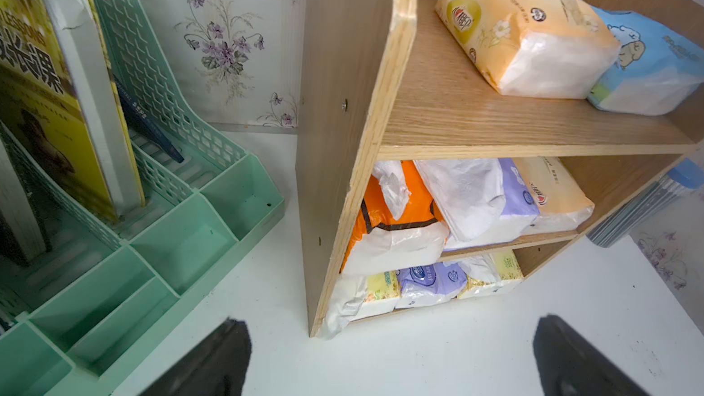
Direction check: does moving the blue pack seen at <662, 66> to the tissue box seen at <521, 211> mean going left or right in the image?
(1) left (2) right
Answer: (1)
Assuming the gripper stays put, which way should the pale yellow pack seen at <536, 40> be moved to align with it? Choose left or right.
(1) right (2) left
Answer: (2)
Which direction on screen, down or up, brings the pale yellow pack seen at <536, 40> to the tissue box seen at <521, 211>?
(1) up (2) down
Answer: (2)
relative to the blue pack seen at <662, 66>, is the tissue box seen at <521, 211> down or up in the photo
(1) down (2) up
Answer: (1)
